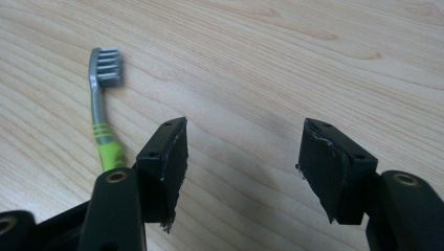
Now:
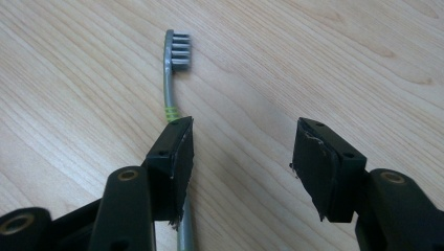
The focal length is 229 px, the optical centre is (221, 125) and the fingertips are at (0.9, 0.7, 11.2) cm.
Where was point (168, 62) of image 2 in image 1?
[93, 78]
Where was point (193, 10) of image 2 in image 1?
[124, 29]
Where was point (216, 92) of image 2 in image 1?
[152, 102]
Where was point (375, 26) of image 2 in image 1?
[311, 15]
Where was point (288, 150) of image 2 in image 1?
[243, 150]
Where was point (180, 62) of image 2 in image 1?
[108, 76]
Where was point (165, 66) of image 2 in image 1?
[91, 82]
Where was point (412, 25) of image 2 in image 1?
[347, 9]
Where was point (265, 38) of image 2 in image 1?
[201, 42]
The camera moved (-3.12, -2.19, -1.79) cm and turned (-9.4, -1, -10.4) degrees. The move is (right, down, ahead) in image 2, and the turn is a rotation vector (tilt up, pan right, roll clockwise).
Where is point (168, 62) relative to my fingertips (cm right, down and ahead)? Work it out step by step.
Match in image 1: (93, 78)
Lens distortion: small
With the camera's turn undone = (93, 78) rotated by (9.4, 1, 10.4) degrees = (106, 14)
Disparity in x = 106 - 168 = -62 px
Pixels from centre = 106 - 221 = -115 px
Depth = (focal length * move right - pixels from centre * move ahead) / disparity = (229 * (-3.12) - (-115) * (-1.79)) / (-62) = (-714.48 - 205.85) / (-62) = -920.33 / (-62) = 14.8 cm
Right of the camera = (x - centre x) * depth / focal length = (168 - 221) * 14.8 / 229 = -3.4 cm
Down from the camera = (y - centre y) * depth / focal length = (62 - 125) * 14.8 / 229 = -4.1 cm
From the fingertips = (right, down, depth) - fingertips = (-3.4, -4.1, 14.8) - (0.9, 0.7, 11.2) = (-4.3, -4.8, 3.6) cm
If I closed now, would that point be between the fingertips? no
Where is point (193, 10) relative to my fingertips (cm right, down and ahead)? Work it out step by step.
Match in image 1: (124, 29)
Lens distortion: small
With the camera's turn undone = (124, 29) rotated by (9.4, 1, 10.4) degrees = (144, -36)
Disparity in x = 144 - 193 = -49 px
Pixels from centre = 144 - 221 = -77 px
Depth = (focal length * move right - pixels from centre * move ahead) / disparity = (229 * (-3.12) - (-77) * (-1.79)) / (-49) = (-714.48 - 137.83) / (-49) = -852.31 / (-49) = 17.4 cm
Right of the camera = (x - centre x) * depth / focal length = (193 - 221) * 17.4 / 229 = -2.1 cm
Down from the camera = (y - centre y) * depth / focal length = (10 - 125) * 17.4 / 229 = -8.7 cm
From the fingertips = (right, down, depth) - fingertips = (-2.1, -8.7, 17.4) - (0.9, 0.7, 11.2) = (-3.0, -9.4, 6.2) cm
If I closed now, would that point be between the fingertips? no
